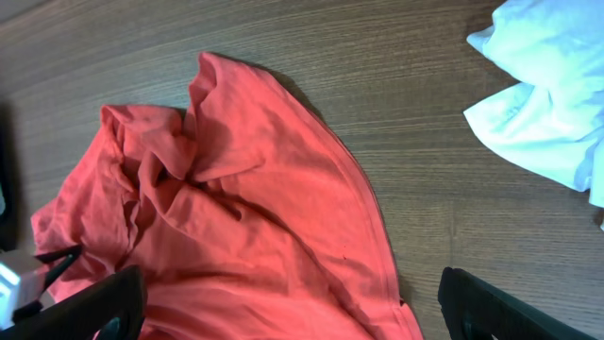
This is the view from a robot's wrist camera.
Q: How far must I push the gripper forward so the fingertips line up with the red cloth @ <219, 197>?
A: Around 22 centimeters
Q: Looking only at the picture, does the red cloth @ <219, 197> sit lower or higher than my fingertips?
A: Higher
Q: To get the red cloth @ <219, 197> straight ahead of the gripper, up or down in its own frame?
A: Down
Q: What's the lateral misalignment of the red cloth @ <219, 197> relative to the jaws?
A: 9 centimeters to the left
